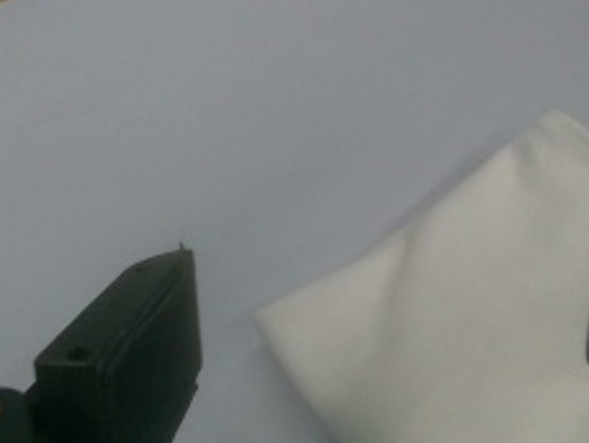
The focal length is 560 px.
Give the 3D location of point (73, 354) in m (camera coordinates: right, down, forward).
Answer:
(-0.027, 0.016, 0.069)

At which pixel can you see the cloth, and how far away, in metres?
(510,367), 0.175 metres

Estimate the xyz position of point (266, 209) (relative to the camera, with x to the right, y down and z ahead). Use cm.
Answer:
(-1.1, -0.4, 22.3)

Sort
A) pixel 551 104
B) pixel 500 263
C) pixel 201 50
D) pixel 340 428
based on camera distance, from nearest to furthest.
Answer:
pixel 340 428 → pixel 500 263 → pixel 551 104 → pixel 201 50

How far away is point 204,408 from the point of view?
176mm

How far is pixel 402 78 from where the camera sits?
0.27 m

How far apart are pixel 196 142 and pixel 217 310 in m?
0.09

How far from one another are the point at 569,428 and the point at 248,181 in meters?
0.15

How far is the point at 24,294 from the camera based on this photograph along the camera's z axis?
0.21 metres

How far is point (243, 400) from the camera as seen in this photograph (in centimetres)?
17.6

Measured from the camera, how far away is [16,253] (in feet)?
0.72

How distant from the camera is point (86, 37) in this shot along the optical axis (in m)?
0.30

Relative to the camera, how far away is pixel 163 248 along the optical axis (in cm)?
21.6

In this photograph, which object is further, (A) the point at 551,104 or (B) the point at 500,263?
(A) the point at 551,104

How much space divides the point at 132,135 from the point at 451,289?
0.15 m

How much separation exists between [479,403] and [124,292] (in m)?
0.13

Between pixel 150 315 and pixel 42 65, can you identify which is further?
pixel 42 65

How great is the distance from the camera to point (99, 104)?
0.27m
